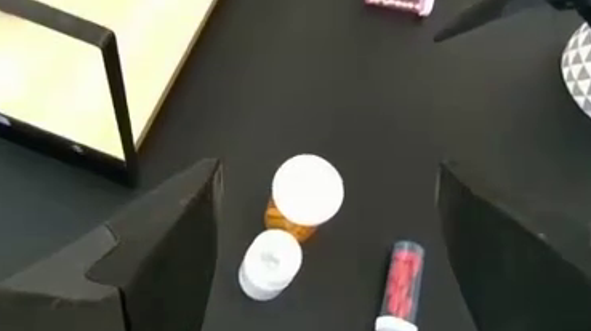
Any idea how wide the white cap at <306, 179> is?
[A] 3 cm [B] 4 cm [C] 2 cm [D] 7 cm
-> [B] 4 cm
How far does the camera sit from the white cap at <306, 179>?
[A] 16 cm [B] 33 cm
-> [B] 33 cm
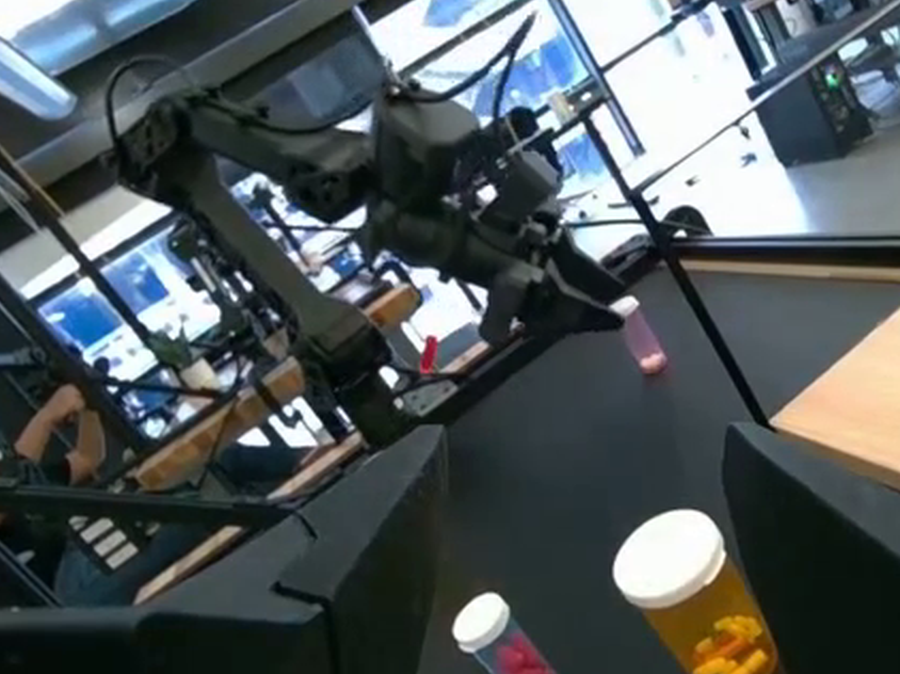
How far does the camera sit from the pink bottle at <640, 340>?
[A] 59 cm [B] 38 cm [C] 93 cm
-> [A] 59 cm
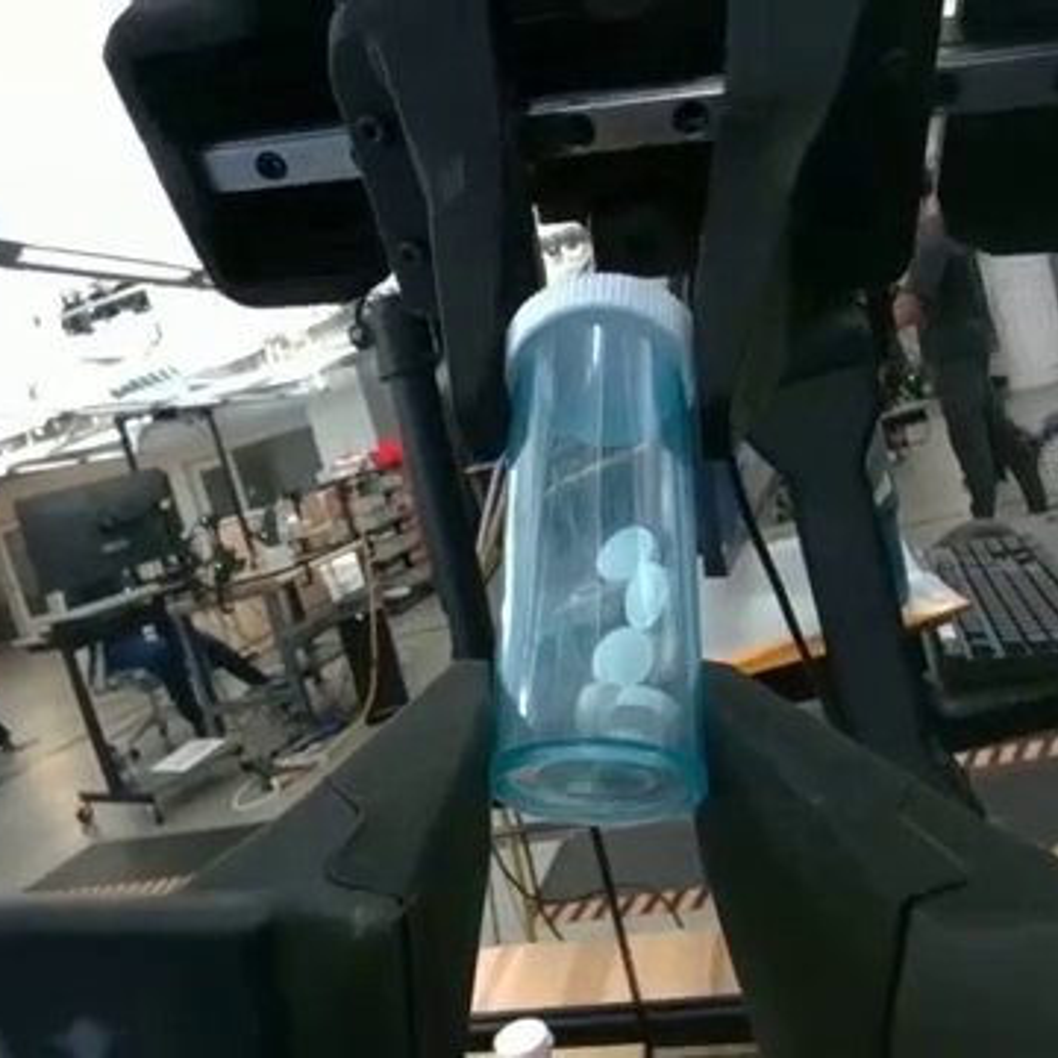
How far does the camera sit from the bottle at <598, 765>?
[A] 15 cm [B] 9 cm
-> [B] 9 cm
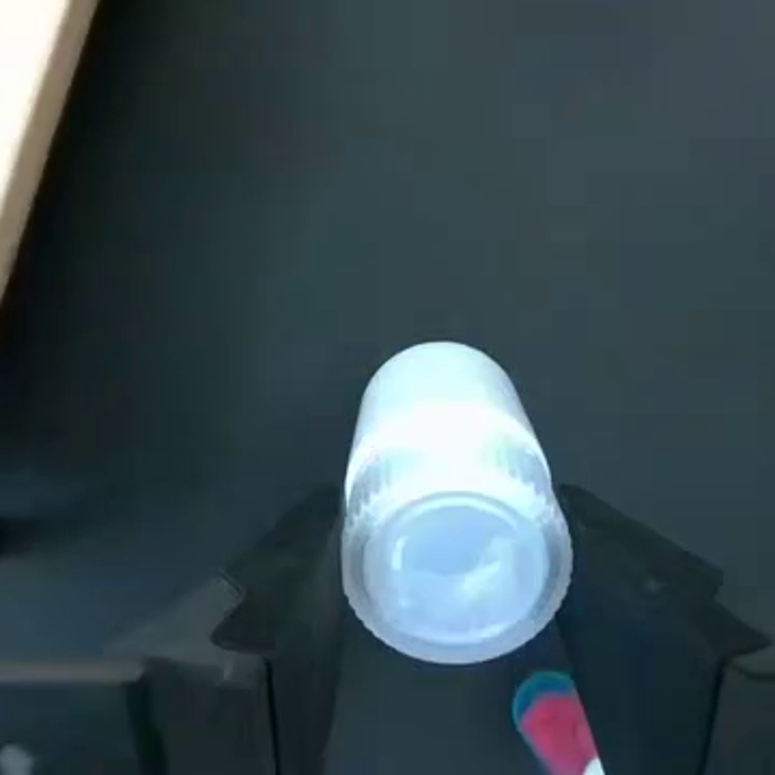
How far does the camera sit from the small white-capped bottle at <457, 537>?
[A] 4 cm [B] 9 cm
-> [B] 9 cm
